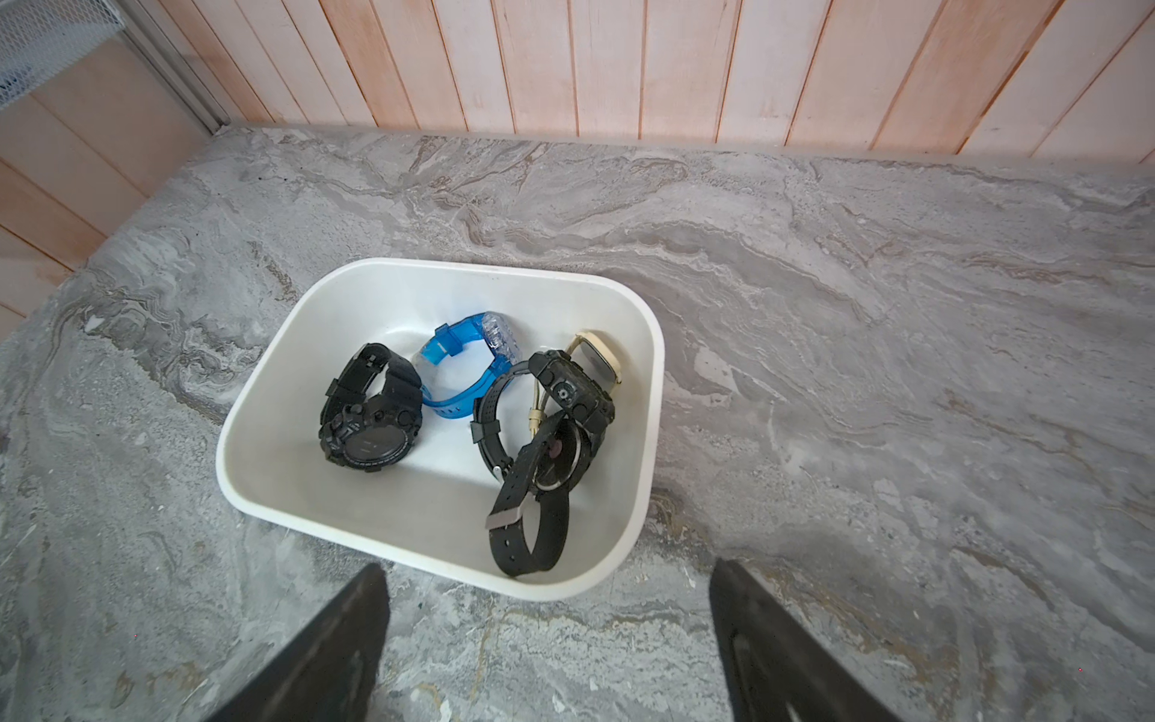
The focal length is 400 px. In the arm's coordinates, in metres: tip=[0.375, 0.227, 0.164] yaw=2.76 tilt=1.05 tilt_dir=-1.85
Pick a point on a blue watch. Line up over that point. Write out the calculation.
Blue watch: at (487, 327)
Spot straight below the gripper: (604, 617)
Offset right in the picture ≈ -0.067 m
Offset up in the picture ≈ 0.156 m
Picture right, in the arm's axes = (cos(yaw), sin(yaw)) = (cos(2.76), sin(2.76)) = (-0.928, 0.372)
Picture up, in the arm's axes = (-sin(yaw), cos(yaw)) = (-0.372, -0.928)
Move = offset right · picture right + offset up · picture up = -0.067 · (-0.928, 0.372) + 0.156 · (-0.372, -0.928) = (0.004, -0.170) m
Target = tip + move = (0.375, 0.227) + (0.004, -0.170) = (0.379, 0.057) m
Distance to move = √(0.004² + (-0.170)²) = 0.170 m
Lined up before the move (within 0.02 m)? 0.170 ≥ 0.02, so no
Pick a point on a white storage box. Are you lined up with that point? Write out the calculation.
White storage box: at (411, 512)
Spot straight below the gripper: (604, 617)
Offset right in the picture ≈ -0.119 m
Offset up in the picture ≈ 0.053 m
Picture right, in the arm's axes = (cos(yaw), sin(yaw)) = (cos(2.76), sin(2.76)) = (-0.928, 0.372)
Picture up, in the arm's axes = (-sin(yaw), cos(yaw)) = (-0.372, -0.928)
Move = offset right · picture right + offset up · picture up = -0.119 · (-0.928, 0.372) + 0.053 · (-0.372, -0.928) = (0.091, -0.093) m
Target = tip + move = (0.375, 0.227) + (0.091, -0.093) = (0.466, 0.134) m
Distance to move = √(0.091² + (-0.093)²) = 0.130 m
Lined up (within 0.02 m)? 0.130 ≥ 0.02, so no
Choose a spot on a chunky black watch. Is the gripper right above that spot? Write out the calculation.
Chunky black watch: at (367, 434)
Spot straight below the gripper: (604, 617)
Offset right in the picture ≈ -0.134 m
Offset up in the picture ≈ 0.086 m
Picture right, in the arm's axes = (cos(yaw), sin(yaw)) = (cos(2.76), sin(2.76)) = (-0.928, 0.372)
Picture up, in the arm's axes = (-sin(yaw), cos(yaw)) = (-0.372, -0.928)
Move = offset right · picture right + offset up · picture up = -0.134 · (-0.928, 0.372) + 0.086 · (-0.372, -0.928) = (0.092, -0.130) m
Target = tip + move = (0.375, 0.227) + (0.092, -0.130) = (0.467, 0.097) m
Distance to move = √(0.092² + (-0.130)²) = 0.159 m
Lined up (within 0.02 m)? 0.159 ≥ 0.02, so no
